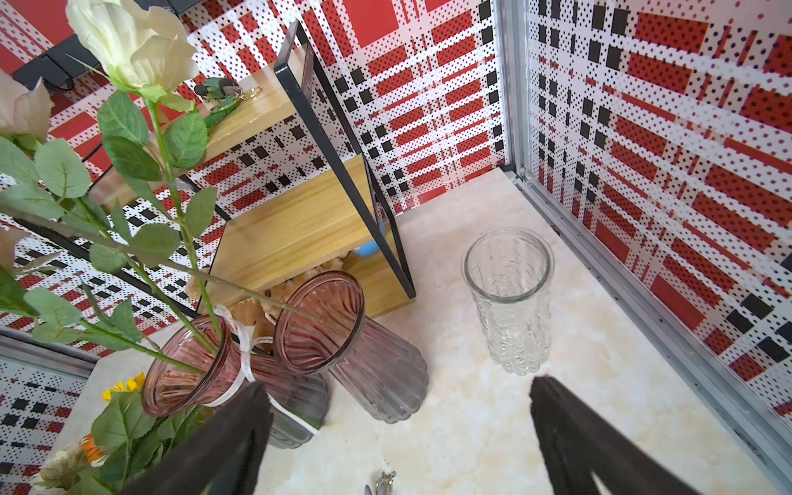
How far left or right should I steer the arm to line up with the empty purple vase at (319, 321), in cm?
8.7 centimeters left
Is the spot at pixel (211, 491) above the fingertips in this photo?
no
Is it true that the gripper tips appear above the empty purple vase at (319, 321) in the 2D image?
no
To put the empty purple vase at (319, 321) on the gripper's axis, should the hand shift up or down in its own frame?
down
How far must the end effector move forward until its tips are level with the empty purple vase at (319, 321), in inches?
6.7 inches
